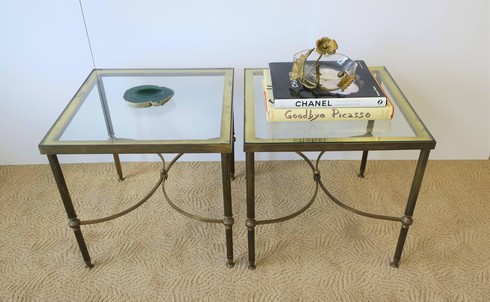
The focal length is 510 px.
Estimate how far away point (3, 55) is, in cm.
153.4
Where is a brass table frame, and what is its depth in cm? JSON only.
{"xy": [143, 148], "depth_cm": 114.3}
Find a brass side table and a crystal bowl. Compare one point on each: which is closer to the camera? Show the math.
Brass side table: at (333, 141), depth ≈ 113.4 cm
Crystal bowl: at (328, 70), depth ≈ 132.2 cm
Compare the depths: 113.4 < 132.2
Answer: brass side table
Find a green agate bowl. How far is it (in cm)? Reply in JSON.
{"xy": [147, 96], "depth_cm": 132.9}
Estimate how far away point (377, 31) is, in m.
1.507
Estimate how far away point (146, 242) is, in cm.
144.3
